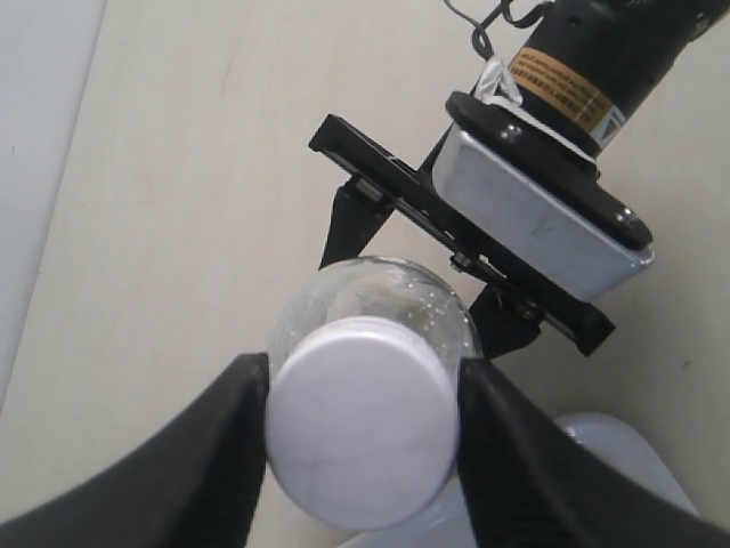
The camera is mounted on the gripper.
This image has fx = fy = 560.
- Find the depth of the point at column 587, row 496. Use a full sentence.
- The point at column 587, row 496 is at a depth of 7.0 centimeters.
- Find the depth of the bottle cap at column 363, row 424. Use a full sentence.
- The bottle cap at column 363, row 424 is at a depth of 10.4 centimeters.
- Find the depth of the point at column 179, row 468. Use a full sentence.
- The point at column 179, row 468 is at a depth of 7.5 centimeters.
